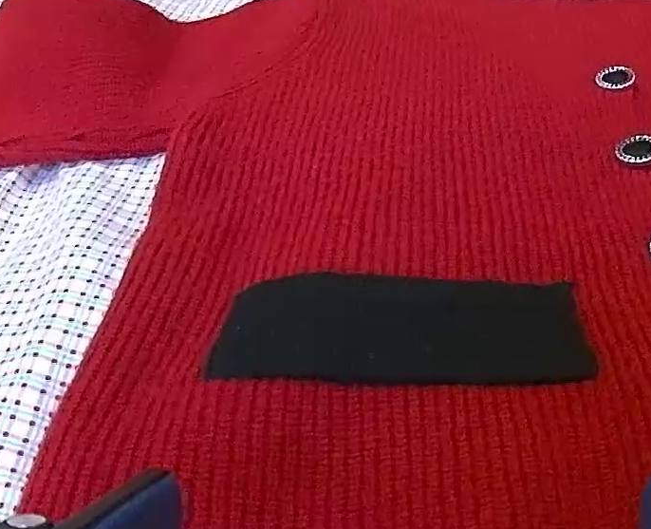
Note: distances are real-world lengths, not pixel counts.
The Euclidean distance from the point at (15, 318) to the point at (608, 287) measures 232 mm.
The Euclidean distance from the point at (293, 400) to the point at (647, 159) measures 193 mm.
The Euclidean distance from the point at (373, 453) to the point at (48, 129) measures 272 mm.
The depth offset of the point at (647, 159) relative to the point at (608, 287) is 55 mm.
The distance from the camera to the point at (15, 318) exceeds that to the point at (497, 325) by 44 mm.
Measured from the camera, the point at (373, 453) is 200 mm away.
The distance from the camera to the point at (48, 129) is 370 mm.
